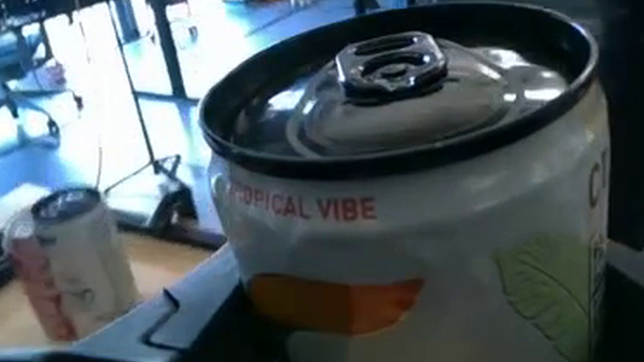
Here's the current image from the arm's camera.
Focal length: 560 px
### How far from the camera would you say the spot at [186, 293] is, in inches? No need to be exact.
3

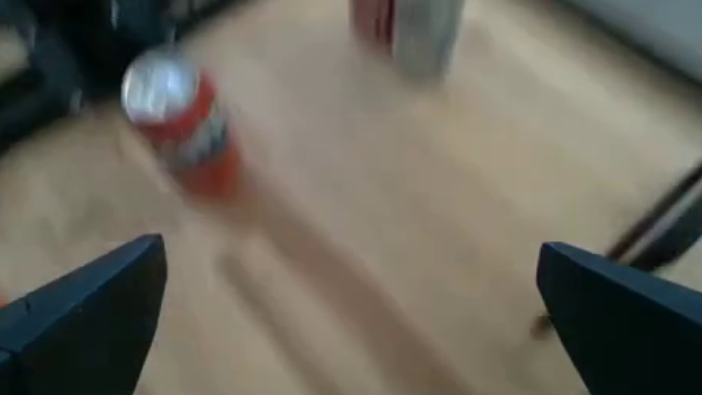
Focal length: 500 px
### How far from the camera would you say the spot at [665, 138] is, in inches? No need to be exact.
17

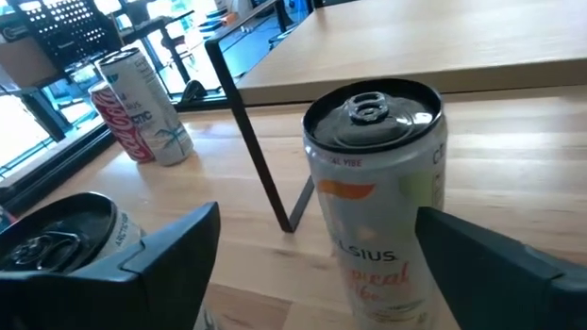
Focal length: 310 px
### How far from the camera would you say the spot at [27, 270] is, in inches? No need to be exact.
4

